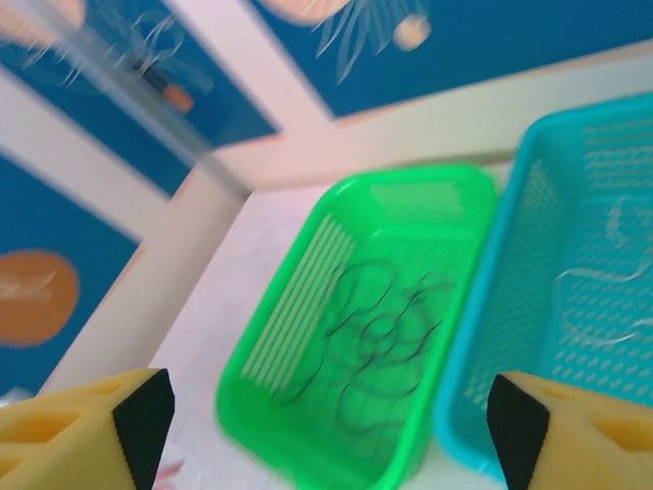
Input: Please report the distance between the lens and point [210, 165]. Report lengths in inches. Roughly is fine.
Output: Around 36 in
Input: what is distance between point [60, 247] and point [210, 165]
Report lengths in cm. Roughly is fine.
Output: Around 35 cm
